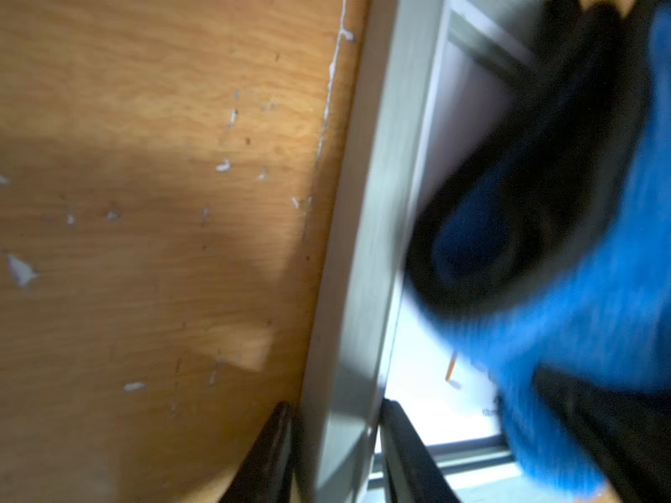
Operator: Depth to the point at (333, 179), please. Use inches. Answer in a sentence.
Robot: It's 3.8 in away.
Operator: How far is the point at (352, 250) from the point at (281, 273) in inches? Answer in a sentence.
Robot: I'd say 1.0 in.
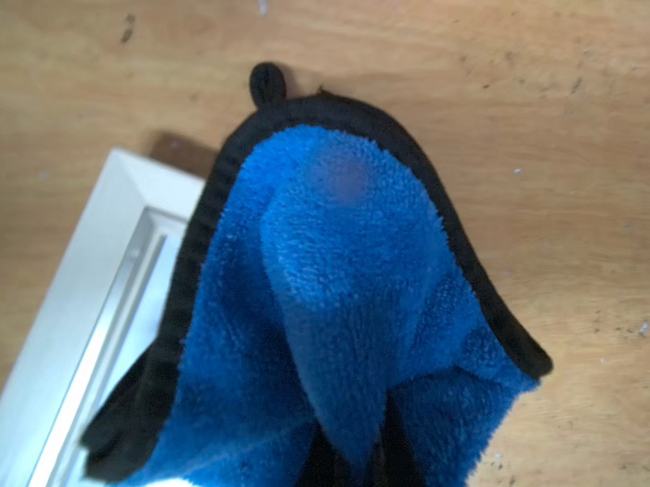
Operator: Depth to the point at (603, 428), please. Use inches. Answer in a sentence.
Robot: It's 5.4 in away.
Operator: How far is the point at (185, 24) from the point at (48, 281) in inches? Answer in a sentence.
Robot: I'd say 5.0 in.
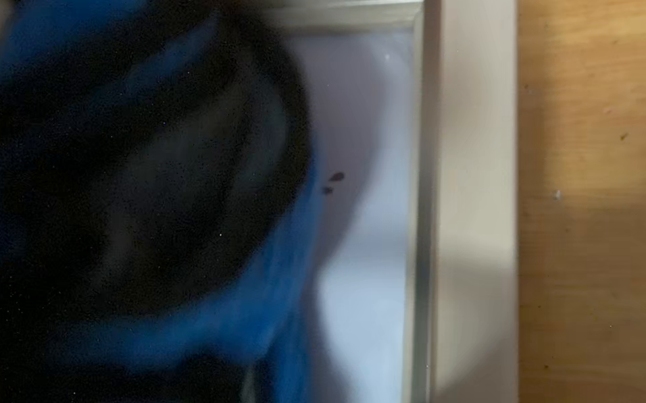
Operator: Depth to the point at (455, 202), please. Use inches. Answer in a sentence.
Robot: It's 3.5 in away.
Operator: How far is the point at (455, 202) from the point at (455, 1) in inches? Answer in a sentence.
Robot: I'd say 1.7 in.
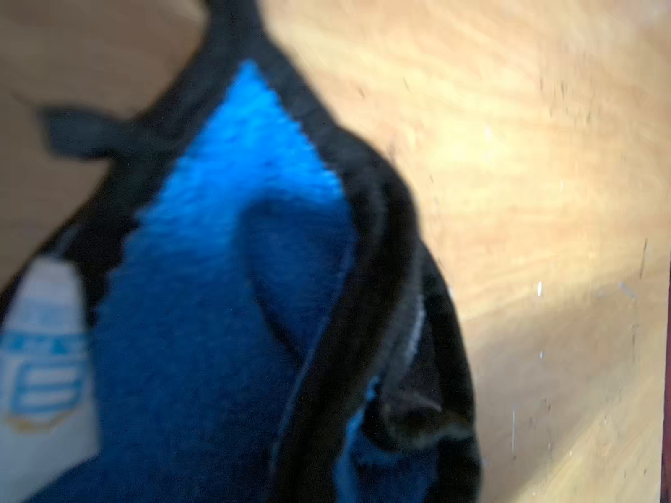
Operator: Depth to the point at (612, 373), please. Use inches. Answer in a sentence.
Robot: It's 10.7 in away.
Operator: How far is the point at (348, 58) from the point at (628, 154) in inches? Answer in a sentence.
Robot: I'd say 13.2 in.
